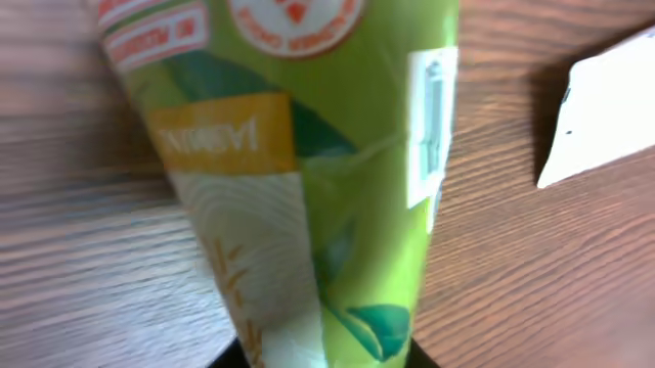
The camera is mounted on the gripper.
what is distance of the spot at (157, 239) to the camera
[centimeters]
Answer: Approximately 11.3 centimeters.
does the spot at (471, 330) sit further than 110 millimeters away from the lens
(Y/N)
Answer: Y
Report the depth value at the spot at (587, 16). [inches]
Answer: The spot at (587, 16) sits about 6.8 inches away.
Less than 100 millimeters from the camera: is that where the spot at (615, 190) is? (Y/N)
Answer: N
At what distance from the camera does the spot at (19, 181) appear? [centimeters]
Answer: About 9.4 centimeters from the camera.
